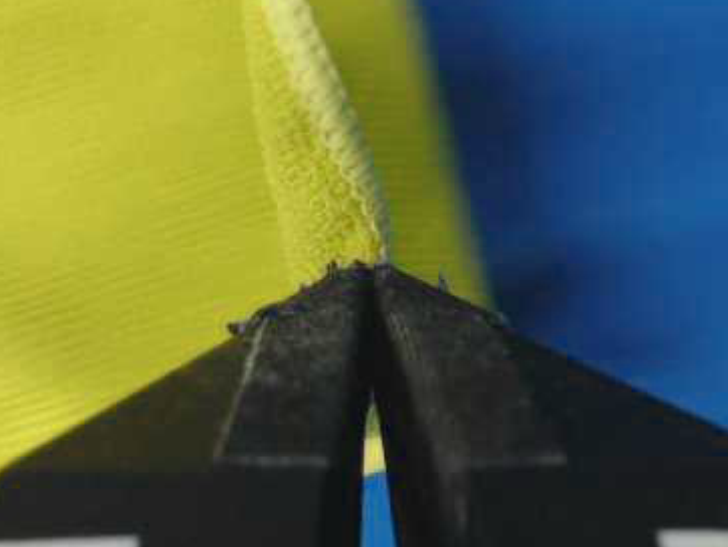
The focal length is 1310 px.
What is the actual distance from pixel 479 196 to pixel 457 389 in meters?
0.115

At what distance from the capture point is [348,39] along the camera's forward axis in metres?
0.212

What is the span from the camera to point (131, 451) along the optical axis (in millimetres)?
90

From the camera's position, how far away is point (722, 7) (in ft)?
0.744

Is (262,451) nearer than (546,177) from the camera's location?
Yes

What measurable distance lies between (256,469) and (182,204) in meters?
0.123

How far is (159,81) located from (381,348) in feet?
0.283

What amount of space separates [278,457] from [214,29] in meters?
0.131

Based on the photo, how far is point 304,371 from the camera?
0.112m

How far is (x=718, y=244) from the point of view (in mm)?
221

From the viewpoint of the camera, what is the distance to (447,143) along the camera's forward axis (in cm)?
21.8

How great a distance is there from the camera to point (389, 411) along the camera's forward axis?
0.139m

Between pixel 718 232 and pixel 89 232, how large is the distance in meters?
0.104

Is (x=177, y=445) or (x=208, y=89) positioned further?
(x=208, y=89)

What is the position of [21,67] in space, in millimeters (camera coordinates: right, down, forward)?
(-55, -33, 209)

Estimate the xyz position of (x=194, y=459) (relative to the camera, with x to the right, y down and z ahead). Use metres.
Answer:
(-0.012, 0.013, 0.088)

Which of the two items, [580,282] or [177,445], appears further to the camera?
[580,282]

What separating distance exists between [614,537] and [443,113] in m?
0.146

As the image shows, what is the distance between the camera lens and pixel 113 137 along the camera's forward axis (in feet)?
0.681

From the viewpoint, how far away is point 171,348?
0.670ft

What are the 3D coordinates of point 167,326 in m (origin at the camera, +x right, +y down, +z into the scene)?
(-0.031, 0.008, 0.205)
